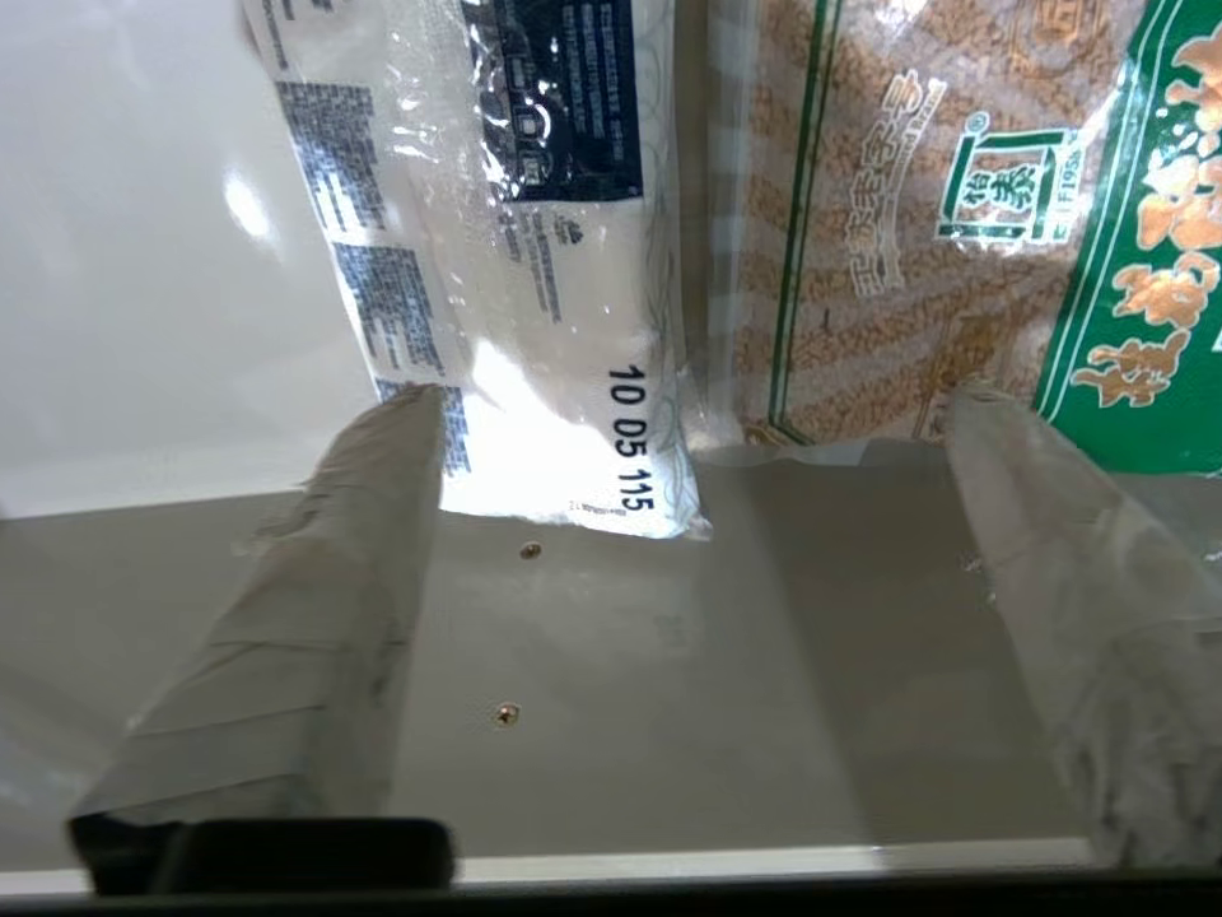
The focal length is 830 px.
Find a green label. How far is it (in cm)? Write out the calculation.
Location: (1025, 205)
Edges: (953, 172), (1078, 199)
Size in the image = √((1078 - 953)² + (199 - 172)²) = 128 px
True size ≈ 3.1 cm
Depth = focal length × true size / size in the image = 830 × 3.1 / 128 = 20.1 cm
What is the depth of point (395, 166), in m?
0.192
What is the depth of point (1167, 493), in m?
0.255
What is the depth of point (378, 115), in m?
0.183
